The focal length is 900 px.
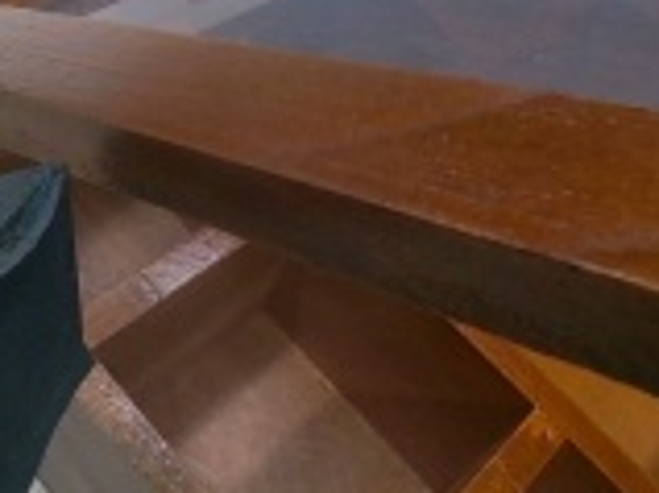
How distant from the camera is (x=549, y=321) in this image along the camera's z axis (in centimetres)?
6.5

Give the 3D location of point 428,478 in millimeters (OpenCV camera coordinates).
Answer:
(21, 50, 201)

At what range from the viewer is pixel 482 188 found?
71 millimetres

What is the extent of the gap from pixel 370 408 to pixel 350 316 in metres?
0.021

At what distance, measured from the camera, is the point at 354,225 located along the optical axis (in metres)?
0.074

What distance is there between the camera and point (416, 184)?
0.073 meters

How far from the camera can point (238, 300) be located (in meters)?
0.207

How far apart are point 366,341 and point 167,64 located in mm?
106

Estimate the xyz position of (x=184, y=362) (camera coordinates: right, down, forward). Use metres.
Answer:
(-0.032, 0.025, 0.200)

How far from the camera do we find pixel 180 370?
198mm

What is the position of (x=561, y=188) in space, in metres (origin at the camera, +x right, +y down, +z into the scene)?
(0.018, -0.005, 0.070)

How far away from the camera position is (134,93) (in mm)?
101

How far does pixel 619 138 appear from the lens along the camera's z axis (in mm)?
75

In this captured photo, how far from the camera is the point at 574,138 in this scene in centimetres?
7.6
